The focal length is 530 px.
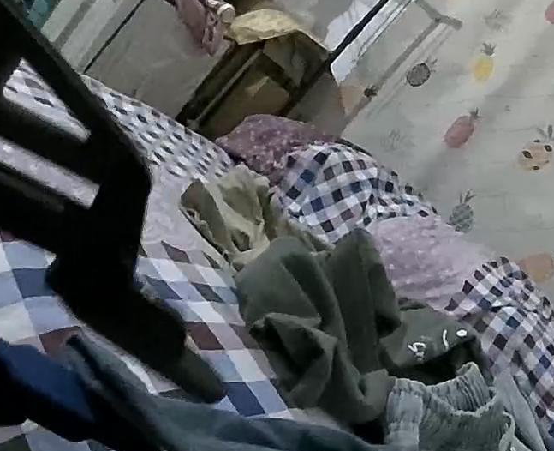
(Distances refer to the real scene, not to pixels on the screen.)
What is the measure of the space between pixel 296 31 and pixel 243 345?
145.6 cm

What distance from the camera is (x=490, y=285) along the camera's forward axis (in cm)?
101.9

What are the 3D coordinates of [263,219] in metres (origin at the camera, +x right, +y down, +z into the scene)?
(-0.017, -0.007, 0.654)

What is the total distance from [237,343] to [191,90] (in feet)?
4.394

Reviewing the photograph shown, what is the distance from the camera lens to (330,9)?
75.17 inches

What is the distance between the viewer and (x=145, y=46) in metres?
1.355

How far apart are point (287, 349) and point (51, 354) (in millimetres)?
172

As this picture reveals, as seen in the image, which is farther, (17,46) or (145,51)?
(145,51)

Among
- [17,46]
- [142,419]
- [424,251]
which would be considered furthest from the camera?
[424,251]

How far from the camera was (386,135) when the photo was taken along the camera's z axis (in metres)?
1.753

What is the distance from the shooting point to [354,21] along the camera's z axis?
1863mm

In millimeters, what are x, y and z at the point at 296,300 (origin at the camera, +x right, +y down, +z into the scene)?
(15, 58, 407)

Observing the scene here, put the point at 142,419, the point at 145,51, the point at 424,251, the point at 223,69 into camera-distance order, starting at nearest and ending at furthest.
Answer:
the point at 142,419 < the point at 424,251 < the point at 145,51 < the point at 223,69

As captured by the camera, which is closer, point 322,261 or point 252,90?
point 322,261

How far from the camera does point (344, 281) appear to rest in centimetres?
43.5

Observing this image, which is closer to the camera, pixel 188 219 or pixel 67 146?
pixel 67 146

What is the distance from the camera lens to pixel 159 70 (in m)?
1.438

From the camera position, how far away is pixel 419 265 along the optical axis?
1.048 m

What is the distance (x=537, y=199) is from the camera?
1.477 m

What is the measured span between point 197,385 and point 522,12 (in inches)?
75.12

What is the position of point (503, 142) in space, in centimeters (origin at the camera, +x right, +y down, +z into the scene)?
(71.4, -29.0, 156.5)

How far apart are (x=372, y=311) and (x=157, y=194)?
238 millimetres

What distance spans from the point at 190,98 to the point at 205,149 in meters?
0.624
